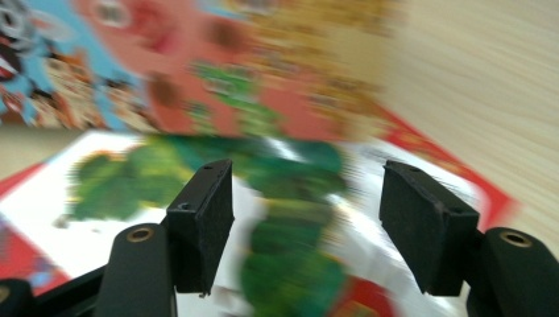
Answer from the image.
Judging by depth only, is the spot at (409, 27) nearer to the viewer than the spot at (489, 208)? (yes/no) no
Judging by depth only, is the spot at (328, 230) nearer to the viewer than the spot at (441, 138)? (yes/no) yes
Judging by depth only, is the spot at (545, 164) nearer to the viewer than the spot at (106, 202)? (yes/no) no
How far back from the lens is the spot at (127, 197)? 12.7 centimetres
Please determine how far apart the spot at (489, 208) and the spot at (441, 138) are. 5.3 centimetres
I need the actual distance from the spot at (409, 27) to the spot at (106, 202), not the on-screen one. 26.1 centimetres
